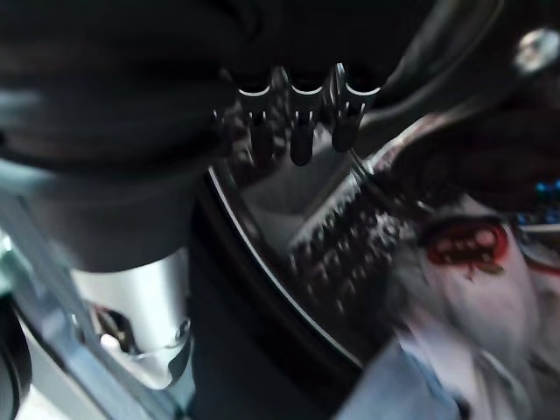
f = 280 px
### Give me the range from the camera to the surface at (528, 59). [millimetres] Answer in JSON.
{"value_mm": 150}

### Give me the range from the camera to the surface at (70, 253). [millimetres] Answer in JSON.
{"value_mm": 74}

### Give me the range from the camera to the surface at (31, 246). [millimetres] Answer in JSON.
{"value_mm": 167}

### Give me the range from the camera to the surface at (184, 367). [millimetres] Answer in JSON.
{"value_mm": 118}

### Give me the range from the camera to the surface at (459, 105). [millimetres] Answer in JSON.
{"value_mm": 165}

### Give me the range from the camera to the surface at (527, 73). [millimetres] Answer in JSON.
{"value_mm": 152}

